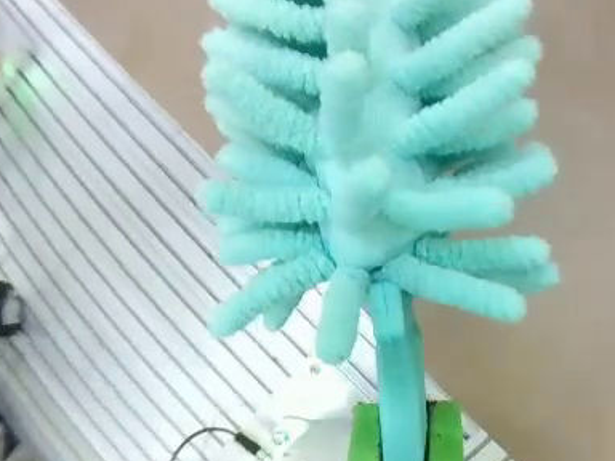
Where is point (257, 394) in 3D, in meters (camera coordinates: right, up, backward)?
(-0.059, -0.181, -0.626)

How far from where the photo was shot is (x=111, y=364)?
682 millimetres

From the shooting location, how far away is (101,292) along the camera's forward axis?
0.689 metres

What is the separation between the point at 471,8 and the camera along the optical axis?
102 millimetres

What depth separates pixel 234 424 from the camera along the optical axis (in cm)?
63.2

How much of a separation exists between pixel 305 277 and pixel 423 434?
4.1 cm

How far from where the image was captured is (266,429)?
2.005ft

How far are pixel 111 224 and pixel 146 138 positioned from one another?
0.113 metres

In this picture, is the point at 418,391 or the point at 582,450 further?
the point at 582,450

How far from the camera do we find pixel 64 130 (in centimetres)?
71.6

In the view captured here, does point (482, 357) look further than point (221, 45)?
Yes

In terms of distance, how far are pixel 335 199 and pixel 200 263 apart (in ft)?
1.857

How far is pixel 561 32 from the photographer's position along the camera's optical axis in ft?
1.370

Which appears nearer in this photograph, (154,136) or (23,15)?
(154,136)

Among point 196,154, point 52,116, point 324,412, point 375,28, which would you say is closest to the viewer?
point 375,28

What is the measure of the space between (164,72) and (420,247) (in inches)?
18.13

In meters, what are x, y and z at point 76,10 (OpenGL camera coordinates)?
(-0.247, 0.235, -0.552)

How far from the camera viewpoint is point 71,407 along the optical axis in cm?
69.9

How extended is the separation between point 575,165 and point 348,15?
1.219 feet

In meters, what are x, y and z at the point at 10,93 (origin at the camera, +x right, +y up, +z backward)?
(-0.430, 0.205, -0.749)

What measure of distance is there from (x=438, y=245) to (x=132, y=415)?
25.76 inches

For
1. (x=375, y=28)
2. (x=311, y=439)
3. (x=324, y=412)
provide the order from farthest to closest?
(x=324, y=412) → (x=311, y=439) → (x=375, y=28)

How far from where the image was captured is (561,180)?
41.3 centimetres
